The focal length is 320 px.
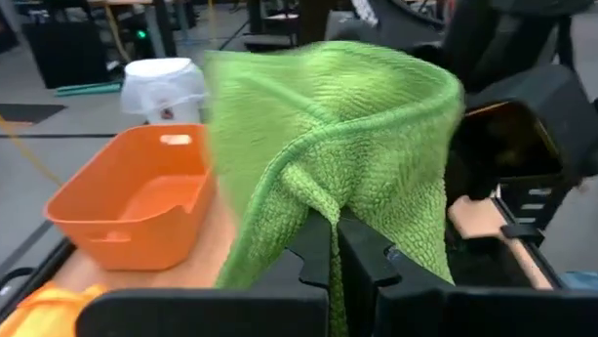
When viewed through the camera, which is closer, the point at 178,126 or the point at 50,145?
the point at 178,126

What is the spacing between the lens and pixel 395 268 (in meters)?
0.065

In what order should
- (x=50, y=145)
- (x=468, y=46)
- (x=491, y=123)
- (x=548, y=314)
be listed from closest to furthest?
(x=548, y=314) < (x=491, y=123) < (x=468, y=46) < (x=50, y=145)

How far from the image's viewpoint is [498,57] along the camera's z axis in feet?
0.626

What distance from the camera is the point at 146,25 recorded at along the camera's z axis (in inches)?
162.52

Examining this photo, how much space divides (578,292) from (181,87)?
2.332 m

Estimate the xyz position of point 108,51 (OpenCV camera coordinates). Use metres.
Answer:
(-2.421, -1.490, 4.018)

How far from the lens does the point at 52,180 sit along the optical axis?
7.252 feet

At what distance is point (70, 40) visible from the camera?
3.516 meters

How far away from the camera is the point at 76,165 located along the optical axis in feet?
7.752

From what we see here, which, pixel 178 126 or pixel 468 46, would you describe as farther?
pixel 178 126

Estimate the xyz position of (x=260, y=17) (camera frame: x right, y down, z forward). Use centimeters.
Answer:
(-13.8, -54.7, 114.8)

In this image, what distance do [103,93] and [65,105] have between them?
411 millimetres

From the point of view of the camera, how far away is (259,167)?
11.7 centimetres

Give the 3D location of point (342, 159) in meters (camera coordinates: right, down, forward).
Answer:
(0.014, -0.003, 0.100)

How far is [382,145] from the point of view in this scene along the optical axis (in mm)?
102

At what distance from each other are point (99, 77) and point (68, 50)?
38.6 cm

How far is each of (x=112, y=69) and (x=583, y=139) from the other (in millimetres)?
4598

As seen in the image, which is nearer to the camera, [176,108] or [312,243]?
[312,243]

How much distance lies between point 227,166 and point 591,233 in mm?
2098

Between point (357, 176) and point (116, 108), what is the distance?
12.269 feet

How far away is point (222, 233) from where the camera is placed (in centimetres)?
53.4

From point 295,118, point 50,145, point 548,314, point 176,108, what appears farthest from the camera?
point 50,145
